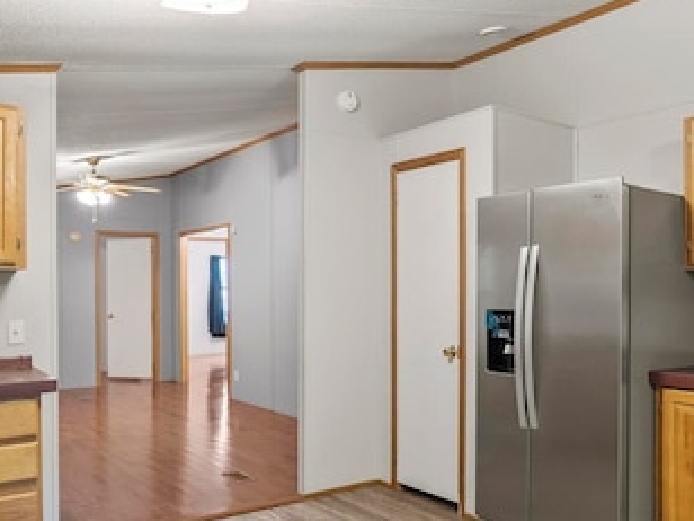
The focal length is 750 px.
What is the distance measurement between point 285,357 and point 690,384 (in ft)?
15.6

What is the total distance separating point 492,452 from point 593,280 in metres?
1.09

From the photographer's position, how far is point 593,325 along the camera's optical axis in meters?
3.19

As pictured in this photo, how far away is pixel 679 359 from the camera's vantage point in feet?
10.7

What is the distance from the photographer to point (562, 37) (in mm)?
4229

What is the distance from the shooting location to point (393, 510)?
4276 mm

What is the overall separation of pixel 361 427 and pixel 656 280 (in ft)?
7.37

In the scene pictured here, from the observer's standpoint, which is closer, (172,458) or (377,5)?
(377,5)

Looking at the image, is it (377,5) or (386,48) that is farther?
(386,48)

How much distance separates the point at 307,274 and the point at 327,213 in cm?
41

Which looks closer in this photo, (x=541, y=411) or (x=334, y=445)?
(x=541, y=411)

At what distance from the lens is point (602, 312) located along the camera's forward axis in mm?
3151

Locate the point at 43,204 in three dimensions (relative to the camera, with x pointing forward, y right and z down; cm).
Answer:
(400, -150, -28)

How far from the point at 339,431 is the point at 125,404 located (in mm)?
4228

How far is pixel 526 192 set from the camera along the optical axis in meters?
3.55

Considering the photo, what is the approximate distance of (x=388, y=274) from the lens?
15.9 ft

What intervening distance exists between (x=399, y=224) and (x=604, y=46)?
1578mm

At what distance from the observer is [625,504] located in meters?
3.09

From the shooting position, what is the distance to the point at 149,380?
9983 mm

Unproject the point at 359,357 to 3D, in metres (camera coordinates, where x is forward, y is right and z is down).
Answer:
(4.80, 0.09, 0.62)

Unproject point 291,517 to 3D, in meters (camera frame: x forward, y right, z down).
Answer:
(4.22, -0.30, 1.43)

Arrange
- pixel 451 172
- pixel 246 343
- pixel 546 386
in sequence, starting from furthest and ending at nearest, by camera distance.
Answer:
pixel 246 343 > pixel 451 172 > pixel 546 386

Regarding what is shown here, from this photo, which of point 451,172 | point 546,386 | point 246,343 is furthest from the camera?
point 246,343
